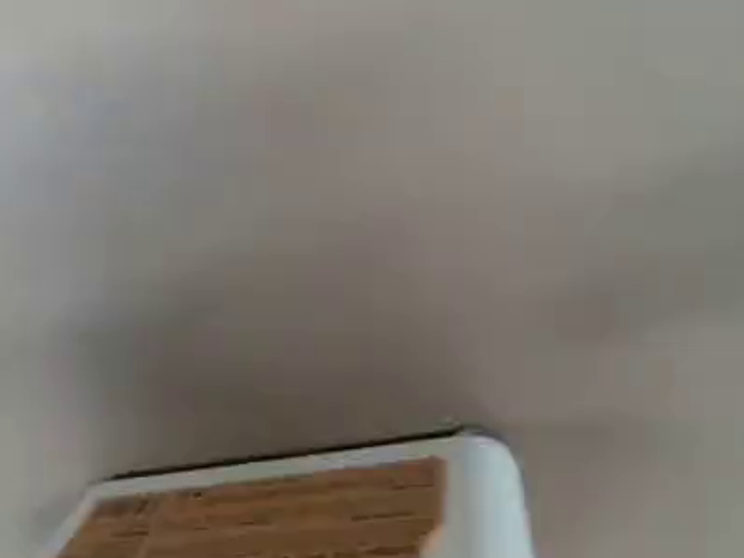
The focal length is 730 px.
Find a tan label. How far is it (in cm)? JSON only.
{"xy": [365, 515], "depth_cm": 26.0}
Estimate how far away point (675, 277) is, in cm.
25.0
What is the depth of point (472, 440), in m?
0.29
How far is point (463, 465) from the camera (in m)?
0.28
